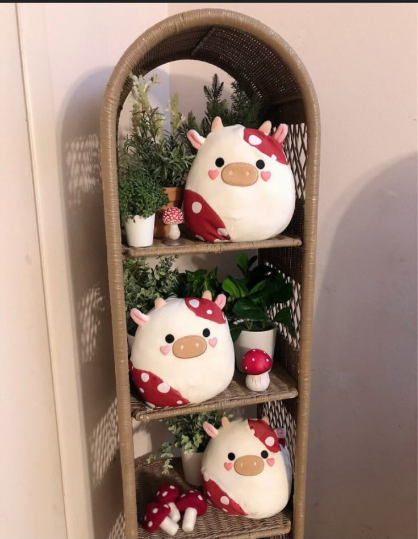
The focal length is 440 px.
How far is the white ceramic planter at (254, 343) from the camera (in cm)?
110.7
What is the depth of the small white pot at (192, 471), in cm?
121.8
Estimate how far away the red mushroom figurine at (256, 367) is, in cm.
102.7
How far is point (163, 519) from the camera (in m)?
1.057
